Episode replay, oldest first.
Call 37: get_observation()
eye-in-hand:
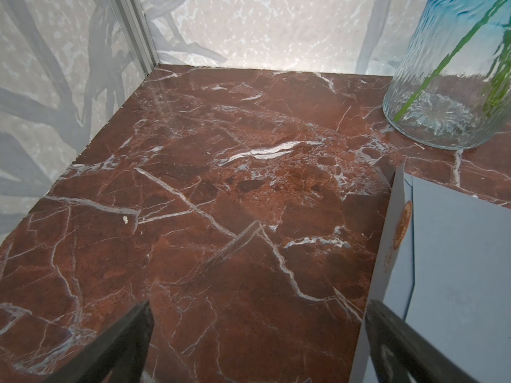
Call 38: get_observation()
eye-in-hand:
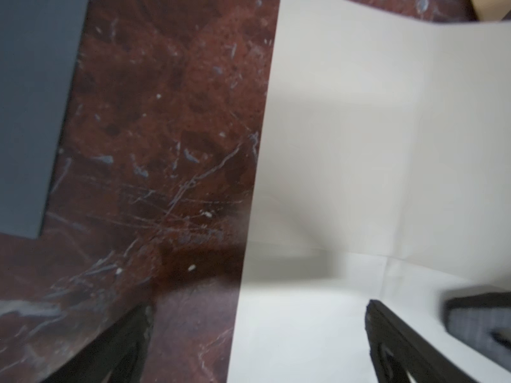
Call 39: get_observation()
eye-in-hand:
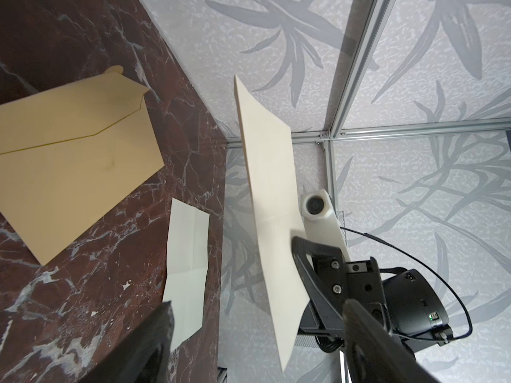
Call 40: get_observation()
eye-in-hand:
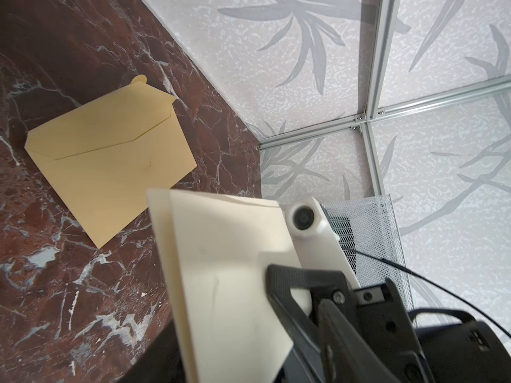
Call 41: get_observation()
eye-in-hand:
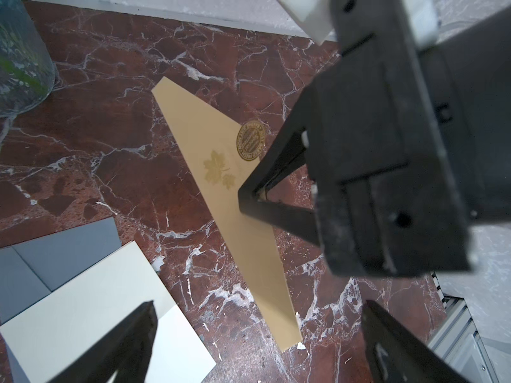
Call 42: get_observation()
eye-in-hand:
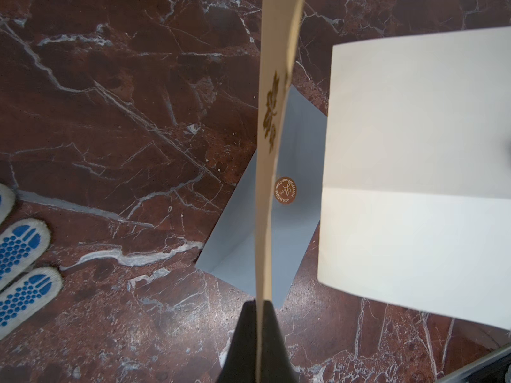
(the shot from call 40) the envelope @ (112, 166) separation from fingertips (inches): 10.1
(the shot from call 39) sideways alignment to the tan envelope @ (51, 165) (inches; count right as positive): -7.7
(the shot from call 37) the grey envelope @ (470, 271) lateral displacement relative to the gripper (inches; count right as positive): +6.5
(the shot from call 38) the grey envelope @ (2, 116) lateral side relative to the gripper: left
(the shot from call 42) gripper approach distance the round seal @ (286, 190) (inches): 6.4
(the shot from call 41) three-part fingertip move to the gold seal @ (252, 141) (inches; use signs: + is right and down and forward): [-0.2, -2.0, +3.3]
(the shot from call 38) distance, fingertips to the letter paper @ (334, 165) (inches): 2.9
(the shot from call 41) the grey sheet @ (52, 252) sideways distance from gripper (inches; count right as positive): -9.0
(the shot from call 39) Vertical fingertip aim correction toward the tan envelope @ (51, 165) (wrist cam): up
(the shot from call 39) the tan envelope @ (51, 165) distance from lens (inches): 8.1
